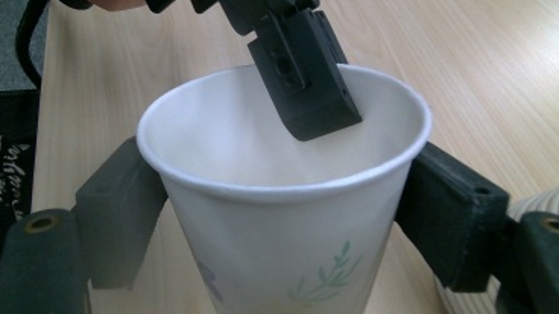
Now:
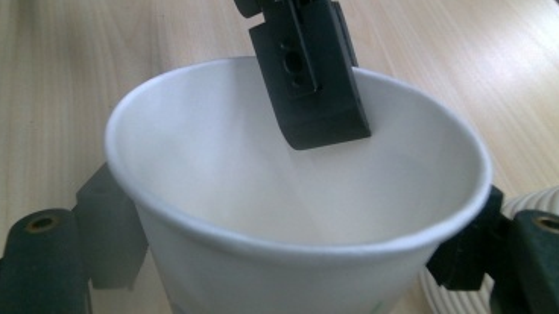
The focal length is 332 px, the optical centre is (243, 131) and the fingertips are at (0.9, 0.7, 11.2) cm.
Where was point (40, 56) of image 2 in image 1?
[81, 94]
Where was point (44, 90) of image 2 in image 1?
[86, 122]
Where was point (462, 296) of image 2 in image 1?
[474, 299]
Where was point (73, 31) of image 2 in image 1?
[108, 69]
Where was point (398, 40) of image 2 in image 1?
[411, 49]
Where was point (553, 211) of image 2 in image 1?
out of view
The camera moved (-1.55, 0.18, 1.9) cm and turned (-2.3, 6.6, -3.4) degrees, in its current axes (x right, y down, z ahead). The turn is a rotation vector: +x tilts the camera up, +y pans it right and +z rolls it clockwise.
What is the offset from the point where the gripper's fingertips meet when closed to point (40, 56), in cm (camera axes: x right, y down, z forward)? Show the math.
Match in image 1: (81, 94)
Lens distortion: small
With the camera's turn undone = (81, 94) rotated by (2.3, -6.6, 3.4) degrees = (33, 66)
Shift in y = 66 - 56 = 10 px
Pixels from centre = 66 - 131 = -65 px
Depth = (focal length * move down - pixels from centre * move ahead) / shift = (332 * 0.18 - (-65) * 1.9) / 10 = (59.76 - (-123.5)) / 10 = 183.26 / 10 = 18.3 cm
Right of the camera ≈ -11.3 cm
Down from the camera ≈ -4.2 cm
From the fingertips = (right, down, depth) - fingertips = (-11.3, -4.2, 18.3) - (0.9, 0.7, 11.2) = (-12.2, -4.9, 7.1) cm
Is that point where the fingertips would close? no
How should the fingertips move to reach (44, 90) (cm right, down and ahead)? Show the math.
Match in image 1: (86, 122)
Lens distortion: small
With the camera's turn undone = (86, 122) rotated by (2.3, -6.6, 3.4) degrees = (37, 96)
Shift in x = 37 - 44 = -7 px, too small to triangulate
Estimated depth ≈ 17.5 cm
Right of the camera = (x - centre x) * depth / focal length = (44 - 243) * 17.5 / 332 = -10.5 cm
Down from the camera = (y - centre y) * depth / focal length = (90 - 131) * 17.5 / 332 = -2.2 cm
From the fingertips = (right, down, depth) - fingertips = (-10.5, -2.2, 17.5) - (0.9, 0.7, 11.2) = (-11.4, -2.9, 6.3) cm
Is that point where the fingertips would close? no
